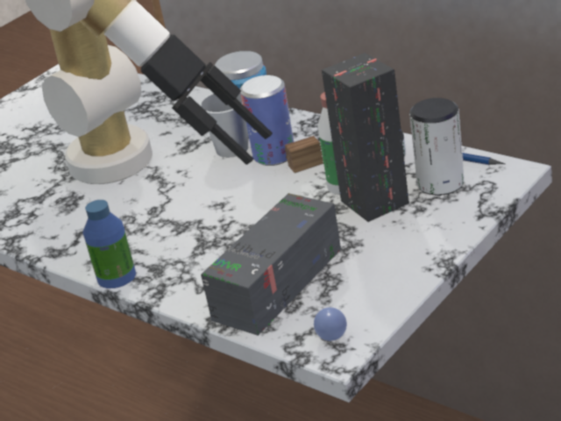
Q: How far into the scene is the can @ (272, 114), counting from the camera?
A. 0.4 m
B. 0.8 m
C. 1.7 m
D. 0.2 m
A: C. 1.7 m
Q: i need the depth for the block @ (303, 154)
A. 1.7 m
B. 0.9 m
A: A. 1.7 m
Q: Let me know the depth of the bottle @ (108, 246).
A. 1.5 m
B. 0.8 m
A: A. 1.5 m
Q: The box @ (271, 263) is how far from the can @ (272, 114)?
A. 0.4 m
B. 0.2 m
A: A. 0.4 m
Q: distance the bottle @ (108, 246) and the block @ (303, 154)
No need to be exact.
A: 0.4 m
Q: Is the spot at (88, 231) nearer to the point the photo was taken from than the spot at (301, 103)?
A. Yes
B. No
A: A. Yes
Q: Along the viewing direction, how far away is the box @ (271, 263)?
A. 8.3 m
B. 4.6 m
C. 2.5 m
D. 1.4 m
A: D. 1.4 m
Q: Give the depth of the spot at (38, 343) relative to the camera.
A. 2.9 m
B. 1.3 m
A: A. 2.9 m
